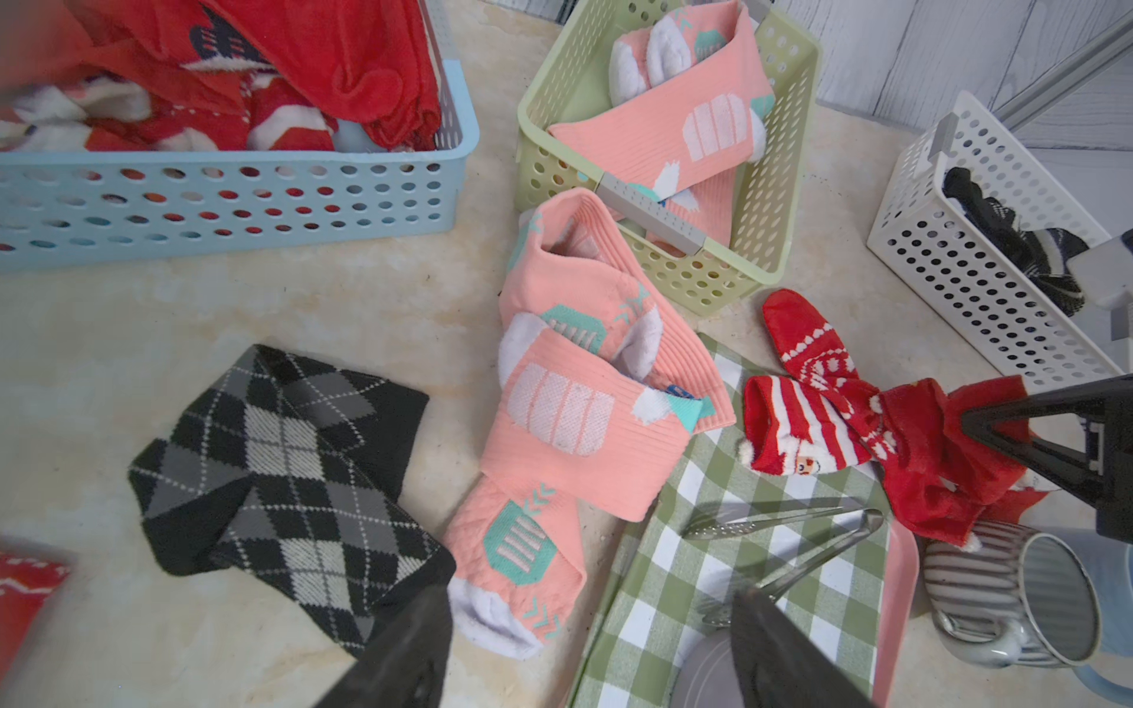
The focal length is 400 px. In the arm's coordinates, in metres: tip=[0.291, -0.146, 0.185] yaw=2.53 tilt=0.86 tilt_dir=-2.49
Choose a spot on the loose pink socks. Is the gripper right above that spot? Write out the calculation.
Loose pink socks: pixel (575, 393)
Spot straight below the gripper: (492, 554)
Offset right in the picture ~ 0.035 m
Offset up in the picture ~ 0.081 m
Picture right, in the arm's axes = (cos(yaw), sin(yaw)) = (cos(2.53), sin(2.53)) = (-0.819, 0.574)
Picture up, in the arm's axes = (-sin(yaw), cos(yaw)) = (-0.574, -0.819)
Move = offset right * picture right + offset up * picture up = 0.035 * (-0.819, 0.574) + 0.081 * (-0.574, -0.819) = (-0.075, -0.046) m
New position = tip + move = (0.291, -0.146) + (-0.075, -0.046) = (0.216, -0.192) m
Distance to move = sqrt((-0.075)**2 + (-0.046)**2) = 0.088 m
Lined up (within 0.02 m)? 0.088 >= 0.02, so no
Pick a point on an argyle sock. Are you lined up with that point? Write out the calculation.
Argyle sock: pixel (282, 477)
Spot straight below the gripper: (492, 554)
Offset right in the picture ~ -0.114 m
Offset up in the picture ~ 0.039 m
Picture right, in the arm's axes = (cos(yaw), sin(yaw)) = (cos(2.53), sin(2.53)) = (-0.819, 0.574)
Picture up, in the arm's axes = (-sin(yaw), cos(yaw)) = (-0.574, -0.819)
Move = offset right * picture right + offset up * picture up = -0.114 * (-0.819, 0.574) + 0.039 * (-0.574, -0.819) = (0.071, -0.097) m
New position = tip + move = (0.291, -0.146) + (0.071, -0.097) = (0.362, -0.243) m
Distance to move = sqrt(0.071**2 + (-0.097)**2) = 0.120 m
Lined up (within 0.02 m)? 0.120 >= 0.02, so no
